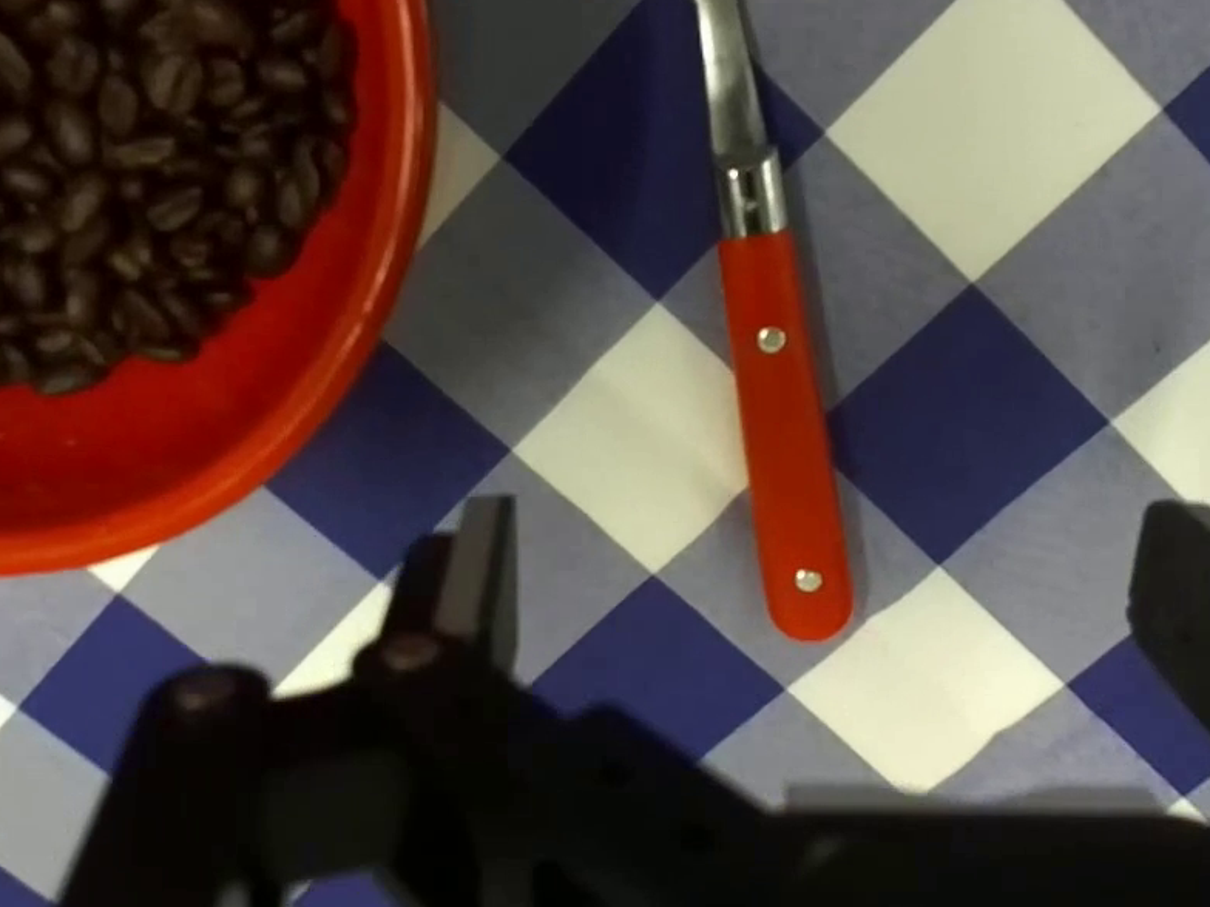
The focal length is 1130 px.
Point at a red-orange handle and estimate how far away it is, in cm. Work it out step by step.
Pixel: (787, 451)
Edges: (744, 443), (826, 431)
Span in the image = sqrt((826 - 744)**2 + (443 - 431)**2) = 83 px
Actual span ~ 1.6 cm
Distance from the camera = focal length * actual span / span in the image = 1130 * 1.6 / 83 = 21.8 cm
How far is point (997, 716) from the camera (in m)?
0.24
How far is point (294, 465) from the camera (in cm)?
23.4
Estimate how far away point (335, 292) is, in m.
0.19
